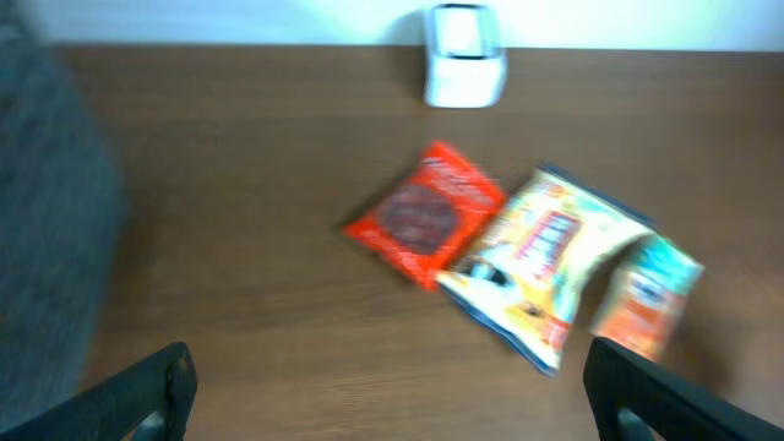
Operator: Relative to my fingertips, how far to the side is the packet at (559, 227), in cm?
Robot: About 18.0 cm right, I think.
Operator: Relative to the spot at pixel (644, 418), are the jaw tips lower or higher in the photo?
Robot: In the photo, the jaw tips appear higher than the spot at pixel (644, 418).
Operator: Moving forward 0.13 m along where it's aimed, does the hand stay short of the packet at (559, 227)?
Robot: Yes.
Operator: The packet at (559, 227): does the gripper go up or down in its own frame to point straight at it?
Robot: You'd move down.
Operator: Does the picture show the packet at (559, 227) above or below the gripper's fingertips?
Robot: In the picture, the packet at (559, 227) is above the gripper's fingertips.
